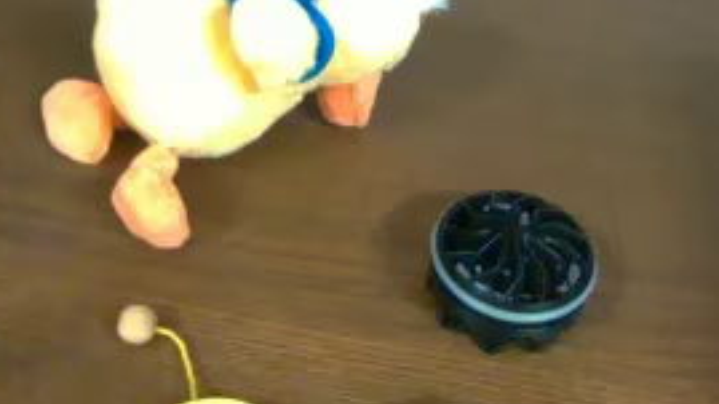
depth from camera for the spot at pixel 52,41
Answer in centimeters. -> 36.2 cm
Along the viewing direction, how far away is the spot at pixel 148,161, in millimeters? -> 289 mm
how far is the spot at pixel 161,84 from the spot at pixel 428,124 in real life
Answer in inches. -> 4.5 in
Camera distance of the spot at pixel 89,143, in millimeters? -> 311 mm
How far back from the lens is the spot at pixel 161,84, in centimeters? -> 27.7 cm
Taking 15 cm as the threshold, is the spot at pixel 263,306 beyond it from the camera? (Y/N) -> Y
